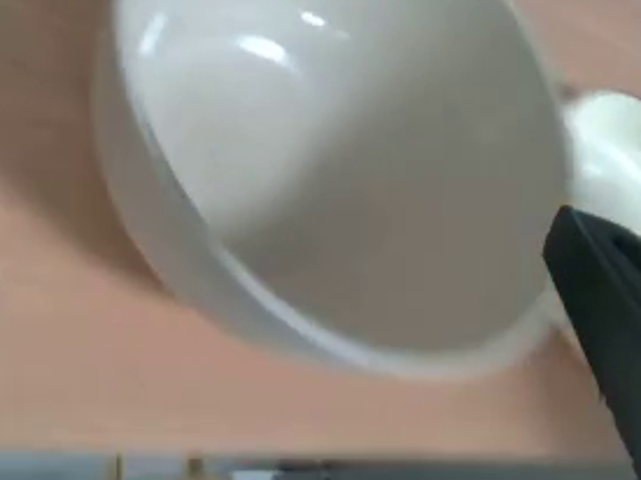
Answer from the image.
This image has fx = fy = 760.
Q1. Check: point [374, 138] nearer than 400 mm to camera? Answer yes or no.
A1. yes

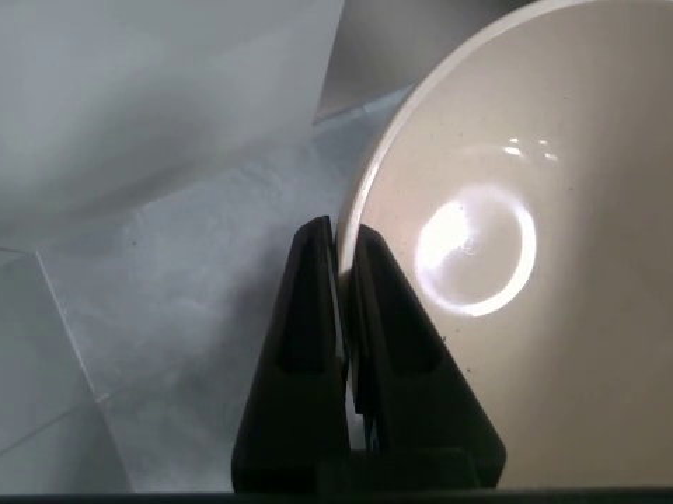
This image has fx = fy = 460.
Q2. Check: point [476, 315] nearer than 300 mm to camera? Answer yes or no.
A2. yes

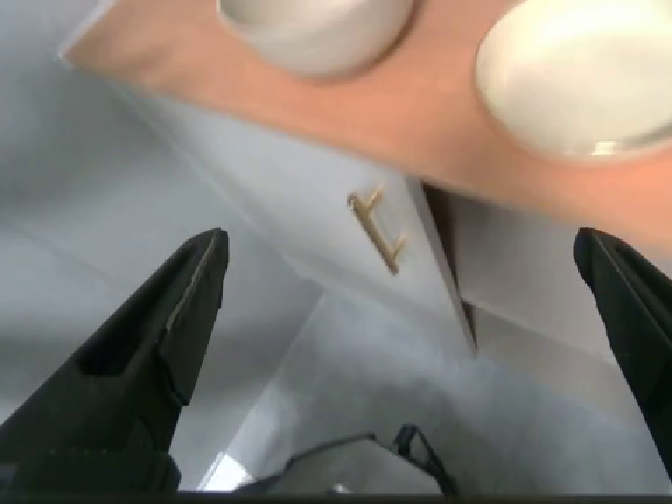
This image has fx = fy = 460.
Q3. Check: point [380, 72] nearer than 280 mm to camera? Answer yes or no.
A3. no

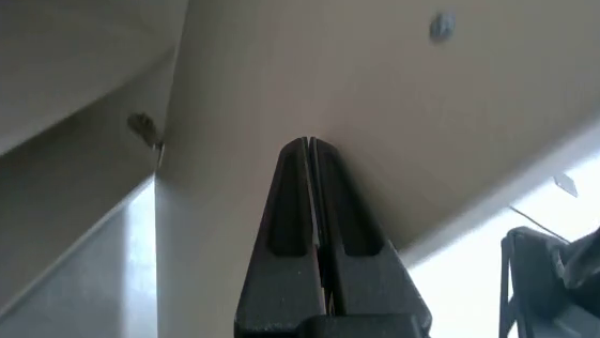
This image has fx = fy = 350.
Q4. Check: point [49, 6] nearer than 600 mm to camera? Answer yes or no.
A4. yes

